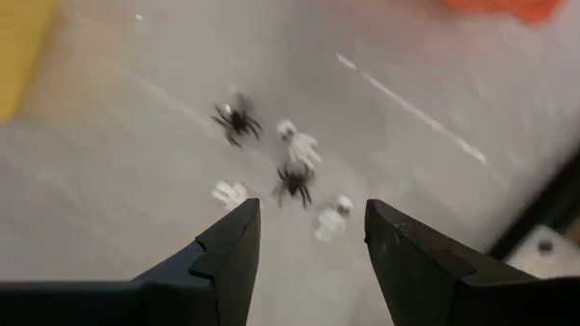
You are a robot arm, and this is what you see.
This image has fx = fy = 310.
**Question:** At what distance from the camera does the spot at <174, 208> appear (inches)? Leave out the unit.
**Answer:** 9.0

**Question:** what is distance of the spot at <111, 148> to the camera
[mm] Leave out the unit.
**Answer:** 219

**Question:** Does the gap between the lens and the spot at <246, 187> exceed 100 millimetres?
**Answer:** Yes

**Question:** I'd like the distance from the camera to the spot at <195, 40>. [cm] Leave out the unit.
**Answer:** 19.9

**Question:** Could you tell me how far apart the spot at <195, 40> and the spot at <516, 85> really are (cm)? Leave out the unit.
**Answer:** 20.7

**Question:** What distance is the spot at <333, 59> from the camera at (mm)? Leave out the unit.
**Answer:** 199

